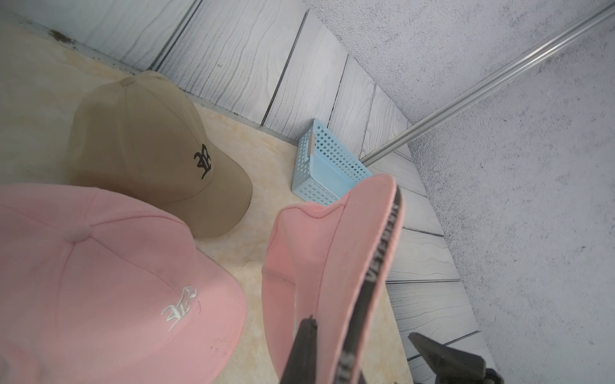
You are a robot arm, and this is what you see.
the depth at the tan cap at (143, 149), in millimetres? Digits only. 238
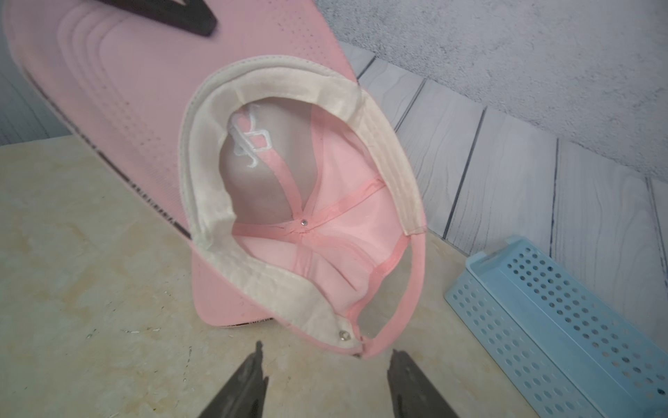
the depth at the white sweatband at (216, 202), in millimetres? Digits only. 142
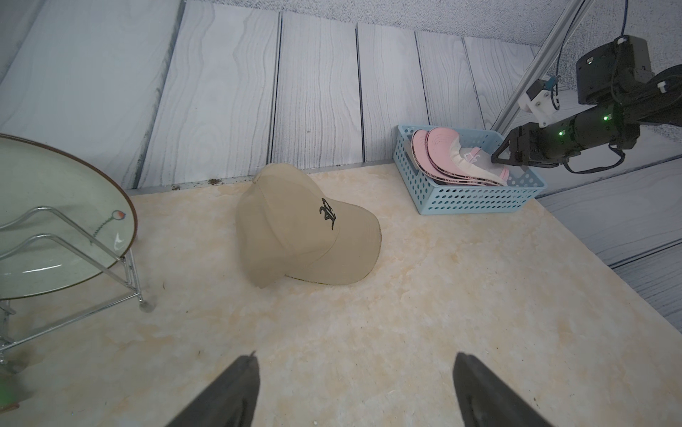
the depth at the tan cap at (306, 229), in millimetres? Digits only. 330
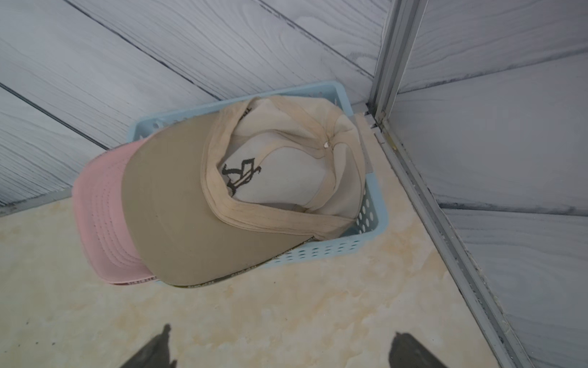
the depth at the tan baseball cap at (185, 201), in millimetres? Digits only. 246
